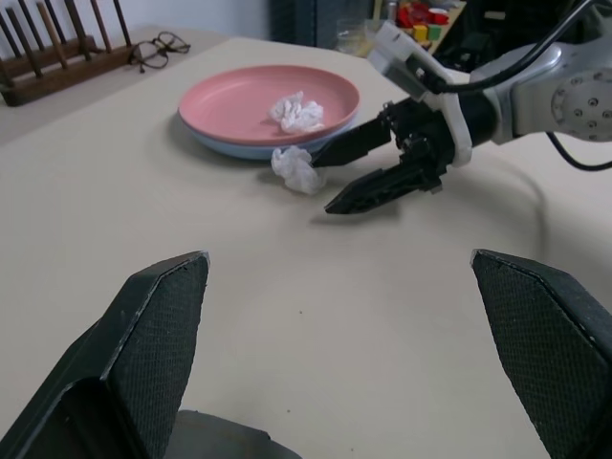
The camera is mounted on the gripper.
1. How far apart, point to point, are point column 102, row 14 and the blue plate seen at column 233, row 146? Use m.
0.53 m
2. depth of point column 554, row 306
Use m.
0.07 m
3. Guess how far the blue plate seen at column 233, row 146 is from the lens. Use m.
0.35 m
